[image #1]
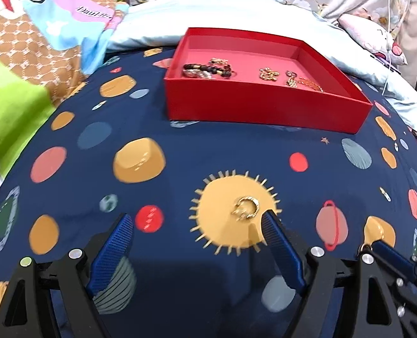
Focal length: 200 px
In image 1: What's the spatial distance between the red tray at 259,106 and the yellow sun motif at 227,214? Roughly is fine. about 4 inches
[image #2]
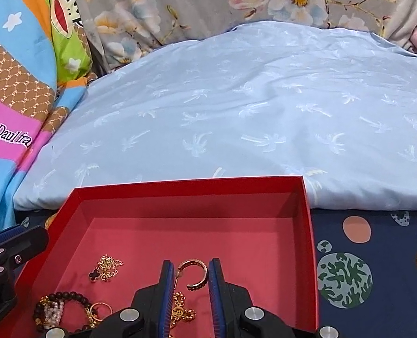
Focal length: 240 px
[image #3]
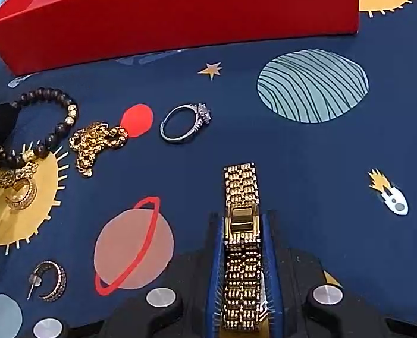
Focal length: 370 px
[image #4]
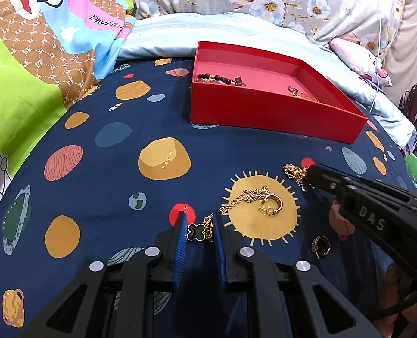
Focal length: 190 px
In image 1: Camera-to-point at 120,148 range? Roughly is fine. about 7 inches
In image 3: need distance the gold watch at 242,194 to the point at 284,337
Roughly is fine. about 3 inches
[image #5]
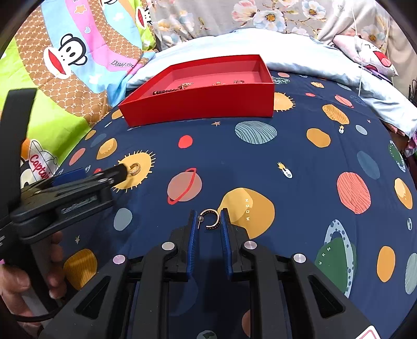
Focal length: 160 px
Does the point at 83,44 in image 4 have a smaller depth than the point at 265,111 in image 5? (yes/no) no
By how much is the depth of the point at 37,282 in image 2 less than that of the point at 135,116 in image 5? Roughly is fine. 2 inches
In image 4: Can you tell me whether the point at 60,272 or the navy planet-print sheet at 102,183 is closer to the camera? the point at 60,272
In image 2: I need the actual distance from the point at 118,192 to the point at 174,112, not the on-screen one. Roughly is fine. about 7 inches
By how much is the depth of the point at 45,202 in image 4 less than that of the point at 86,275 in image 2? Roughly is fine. 4 inches
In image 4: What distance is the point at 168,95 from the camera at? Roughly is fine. about 9 inches
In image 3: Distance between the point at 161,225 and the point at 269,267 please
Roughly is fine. about 3 inches
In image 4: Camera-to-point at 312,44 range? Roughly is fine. about 32 inches
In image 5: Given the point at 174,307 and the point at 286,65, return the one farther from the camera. the point at 286,65
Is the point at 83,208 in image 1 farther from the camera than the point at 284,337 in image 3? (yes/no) yes
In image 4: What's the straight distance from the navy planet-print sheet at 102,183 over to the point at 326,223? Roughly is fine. about 8 inches
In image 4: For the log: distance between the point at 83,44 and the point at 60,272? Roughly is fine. about 16 inches
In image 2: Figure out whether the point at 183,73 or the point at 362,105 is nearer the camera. the point at 362,105
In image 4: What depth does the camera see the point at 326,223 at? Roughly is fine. about 5 inches
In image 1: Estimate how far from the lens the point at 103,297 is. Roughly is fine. about 4 inches
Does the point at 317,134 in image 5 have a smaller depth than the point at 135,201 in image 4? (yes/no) no
